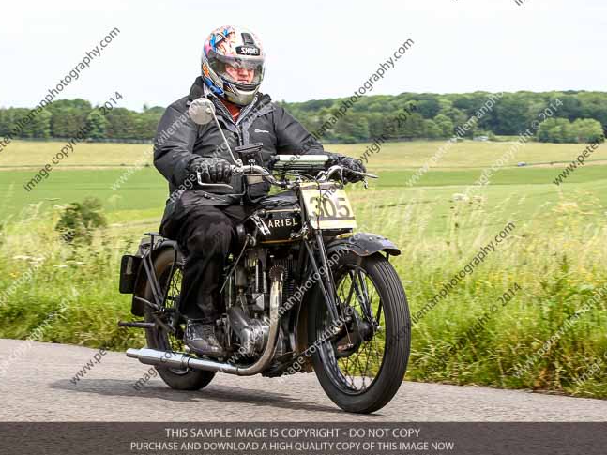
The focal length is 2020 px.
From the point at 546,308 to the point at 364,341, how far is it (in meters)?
4.46

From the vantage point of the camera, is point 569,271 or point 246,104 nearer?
point 246,104

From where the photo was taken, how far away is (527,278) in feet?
62.1

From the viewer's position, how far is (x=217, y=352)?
12.9 m

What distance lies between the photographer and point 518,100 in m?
52.4

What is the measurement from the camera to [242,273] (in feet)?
42.4

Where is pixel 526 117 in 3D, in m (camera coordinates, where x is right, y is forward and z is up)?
(5.37, 48.60, 2.64)

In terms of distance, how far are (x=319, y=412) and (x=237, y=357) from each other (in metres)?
1.14

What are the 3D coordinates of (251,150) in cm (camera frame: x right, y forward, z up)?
(-31, 1220, 46)

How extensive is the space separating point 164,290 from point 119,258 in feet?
33.6

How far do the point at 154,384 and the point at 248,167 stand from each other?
3.05 m

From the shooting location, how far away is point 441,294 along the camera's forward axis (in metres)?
18.4

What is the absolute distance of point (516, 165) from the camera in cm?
6773

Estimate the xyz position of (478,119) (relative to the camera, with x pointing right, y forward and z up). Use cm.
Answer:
(361, 4162, 222)

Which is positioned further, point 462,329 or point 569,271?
point 569,271

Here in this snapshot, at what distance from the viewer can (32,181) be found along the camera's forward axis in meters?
30.7

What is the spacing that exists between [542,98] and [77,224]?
25.1m

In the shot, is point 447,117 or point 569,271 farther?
point 447,117

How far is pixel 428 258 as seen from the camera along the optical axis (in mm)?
22007

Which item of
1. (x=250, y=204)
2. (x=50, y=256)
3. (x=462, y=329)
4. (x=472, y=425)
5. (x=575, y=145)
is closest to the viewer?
(x=472, y=425)

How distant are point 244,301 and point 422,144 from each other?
45.0 meters

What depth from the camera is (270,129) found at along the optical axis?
13.6 m

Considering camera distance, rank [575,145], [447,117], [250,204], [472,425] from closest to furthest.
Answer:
[472,425], [250,204], [447,117], [575,145]
